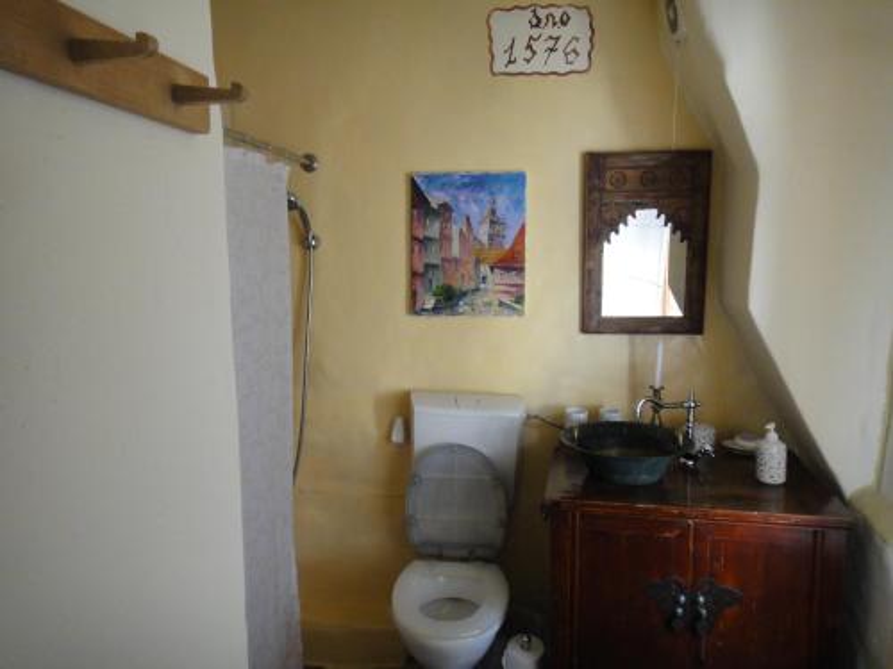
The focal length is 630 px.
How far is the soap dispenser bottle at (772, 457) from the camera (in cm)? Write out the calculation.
Endpoints: (771, 421), (771, 485)
Real size ≈ 19.2 cm
Apparent size = 485 - 421 = 64 px
Depth = focal length × real size / apparent size = 630 × 19.2 / 64 = 189.0 cm
